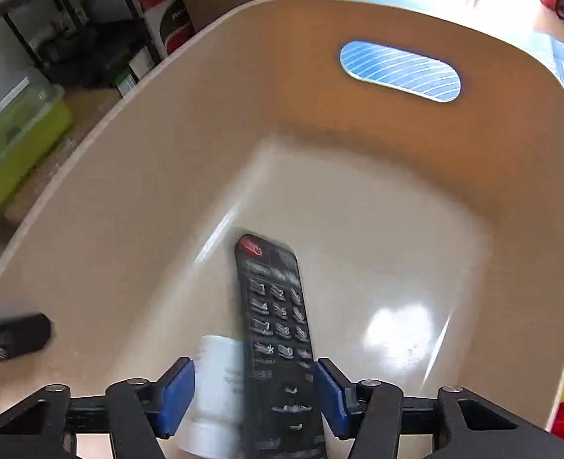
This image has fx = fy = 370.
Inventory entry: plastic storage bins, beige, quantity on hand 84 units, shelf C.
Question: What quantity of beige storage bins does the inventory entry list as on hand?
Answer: The entry lists 84 units on hand.

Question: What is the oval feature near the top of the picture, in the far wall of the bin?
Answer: A handle hole

Question: how far is the beige plastic basket seen at (386, 166) from point (113, 160) in real life
Answer in cm.
Answer: ~18.7 cm

Question: What's the range from the camera to the black remote seen at (277, 331) in cm?
Answer: 19.7 cm from the camera.

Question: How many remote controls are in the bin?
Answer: One remote control

Question: Estimate how far from the lens the small white bottle seen at (217, 390) is. Answer in cm.
Answer: Maybe 18.5 cm.

Question: In this picture, how far from the camera is point (9, 291) in cm?
Answer: 12.8 cm, roughly.

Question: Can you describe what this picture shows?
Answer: A black gripper with blue pads reaches into a beige plastic bin that holds a black remote control and a white cylindrical object.

